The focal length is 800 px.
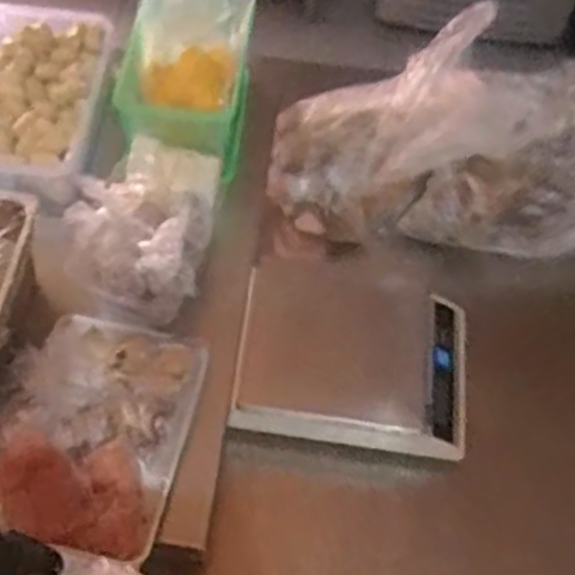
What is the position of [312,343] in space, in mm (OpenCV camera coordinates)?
(24, 56, 800)

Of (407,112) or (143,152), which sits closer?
(143,152)

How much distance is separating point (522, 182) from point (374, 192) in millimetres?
170

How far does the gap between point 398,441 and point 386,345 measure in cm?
9.7

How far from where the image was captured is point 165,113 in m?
0.80

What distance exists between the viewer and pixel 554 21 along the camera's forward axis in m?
2.44

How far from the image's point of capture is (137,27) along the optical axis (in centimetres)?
89.3

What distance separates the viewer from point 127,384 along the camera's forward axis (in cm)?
69.0

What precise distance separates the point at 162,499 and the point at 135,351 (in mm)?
136

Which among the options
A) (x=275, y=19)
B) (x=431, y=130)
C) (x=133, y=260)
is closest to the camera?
(x=133, y=260)

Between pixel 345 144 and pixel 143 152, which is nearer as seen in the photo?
pixel 143 152

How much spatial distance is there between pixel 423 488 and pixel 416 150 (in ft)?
1.18

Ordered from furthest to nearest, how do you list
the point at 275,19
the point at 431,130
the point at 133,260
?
the point at 275,19
the point at 431,130
the point at 133,260

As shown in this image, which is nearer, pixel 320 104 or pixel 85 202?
pixel 85 202

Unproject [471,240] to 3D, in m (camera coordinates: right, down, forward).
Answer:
(0.216, -0.055, 0.969)

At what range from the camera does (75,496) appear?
627 millimetres

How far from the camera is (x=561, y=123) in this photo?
93.3 cm

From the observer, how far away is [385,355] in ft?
2.63

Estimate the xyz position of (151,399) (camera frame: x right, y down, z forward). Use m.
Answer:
(-0.118, 0.097, 0.681)

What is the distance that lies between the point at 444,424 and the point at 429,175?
28.9 cm

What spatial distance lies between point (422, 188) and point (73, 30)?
17.14 inches

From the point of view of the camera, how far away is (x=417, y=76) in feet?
2.86

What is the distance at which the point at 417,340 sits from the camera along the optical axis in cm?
81.7
